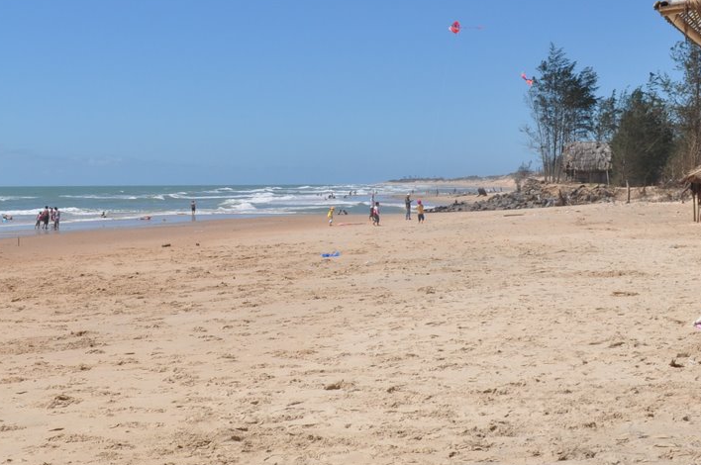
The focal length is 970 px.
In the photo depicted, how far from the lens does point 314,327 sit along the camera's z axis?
9.42m

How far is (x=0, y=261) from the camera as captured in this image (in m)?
20.3

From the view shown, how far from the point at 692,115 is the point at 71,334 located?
3370 centimetres

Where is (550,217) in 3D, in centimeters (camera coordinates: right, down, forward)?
(570, -49, 2966)

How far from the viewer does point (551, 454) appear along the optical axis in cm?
514

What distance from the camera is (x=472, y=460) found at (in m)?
5.09

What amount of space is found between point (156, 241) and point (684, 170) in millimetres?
18601

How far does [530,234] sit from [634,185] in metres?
24.3

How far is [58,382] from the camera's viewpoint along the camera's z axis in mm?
7184

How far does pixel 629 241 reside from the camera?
18.0m

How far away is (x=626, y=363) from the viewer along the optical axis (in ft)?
23.6

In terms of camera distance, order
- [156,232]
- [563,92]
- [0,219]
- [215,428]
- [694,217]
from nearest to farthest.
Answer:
1. [215,428]
2. [694,217]
3. [156,232]
4. [0,219]
5. [563,92]

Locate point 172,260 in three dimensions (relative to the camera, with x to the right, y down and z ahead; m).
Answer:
(-3.50, 0.56, 18.74)

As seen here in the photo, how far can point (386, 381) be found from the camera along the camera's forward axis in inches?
271

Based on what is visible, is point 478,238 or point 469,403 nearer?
point 469,403

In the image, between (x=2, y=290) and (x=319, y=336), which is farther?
(x=2, y=290)

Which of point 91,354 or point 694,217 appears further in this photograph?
point 694,217

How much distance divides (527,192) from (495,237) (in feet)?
82.7

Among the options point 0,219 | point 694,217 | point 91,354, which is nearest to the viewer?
point 91,354

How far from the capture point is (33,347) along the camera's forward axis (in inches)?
347

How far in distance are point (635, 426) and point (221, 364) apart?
3.32 m

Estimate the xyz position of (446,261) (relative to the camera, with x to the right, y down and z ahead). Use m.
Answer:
(1.44, 0.45, 15.68)

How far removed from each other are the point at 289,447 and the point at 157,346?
11.6ft
